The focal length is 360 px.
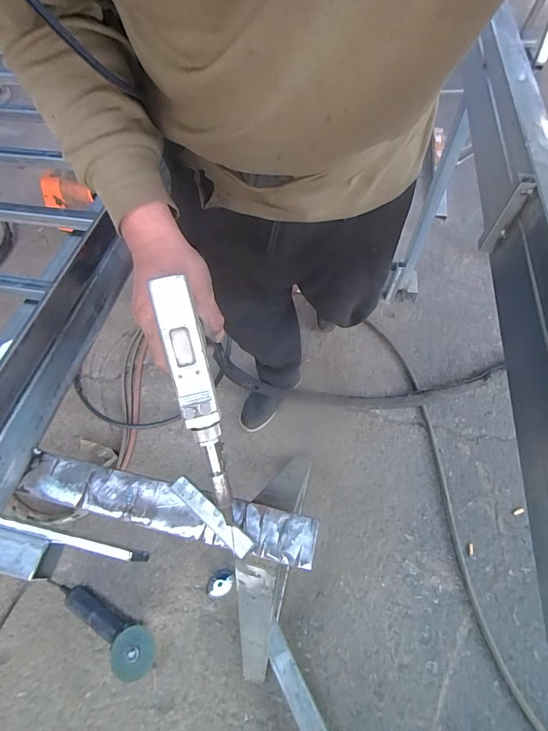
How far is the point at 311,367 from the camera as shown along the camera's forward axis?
4.258 ft

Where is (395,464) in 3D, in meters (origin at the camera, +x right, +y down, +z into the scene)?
(0.369, 0.302, 1.108)

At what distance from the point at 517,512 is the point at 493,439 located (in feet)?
0.694

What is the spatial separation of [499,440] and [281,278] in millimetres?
930

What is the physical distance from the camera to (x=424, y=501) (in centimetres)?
105.9

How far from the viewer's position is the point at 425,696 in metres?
0.861

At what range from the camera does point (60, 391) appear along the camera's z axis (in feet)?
1.508

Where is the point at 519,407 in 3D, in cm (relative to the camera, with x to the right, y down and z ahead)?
(27.3, 4.7, 40.6)

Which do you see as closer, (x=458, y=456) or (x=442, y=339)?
(x=458, y=456)

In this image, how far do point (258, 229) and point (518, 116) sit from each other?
0.405 metres

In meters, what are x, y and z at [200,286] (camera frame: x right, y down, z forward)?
(-0.072, -0.077, 0.356)

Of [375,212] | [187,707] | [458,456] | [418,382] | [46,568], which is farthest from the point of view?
[418,382]

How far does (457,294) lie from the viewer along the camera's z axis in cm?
145.3

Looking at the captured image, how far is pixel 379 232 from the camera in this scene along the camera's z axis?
57.0cm

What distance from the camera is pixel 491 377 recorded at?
1.225m

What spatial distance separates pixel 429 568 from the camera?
3.216 feet

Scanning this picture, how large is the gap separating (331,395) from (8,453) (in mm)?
977

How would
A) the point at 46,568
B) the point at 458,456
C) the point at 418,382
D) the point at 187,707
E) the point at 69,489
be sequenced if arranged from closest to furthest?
1. the point at 46,568
2. the point at 69,489
3. the point at 187,707
4. the point at 458,456
5. the point at 418,382

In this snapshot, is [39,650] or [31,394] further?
[39,650]

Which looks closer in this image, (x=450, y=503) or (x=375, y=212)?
(x=375, y=212)

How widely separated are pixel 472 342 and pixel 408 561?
2.584 feet

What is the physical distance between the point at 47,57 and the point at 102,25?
0.056 m

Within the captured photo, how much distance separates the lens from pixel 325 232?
1.833 feet
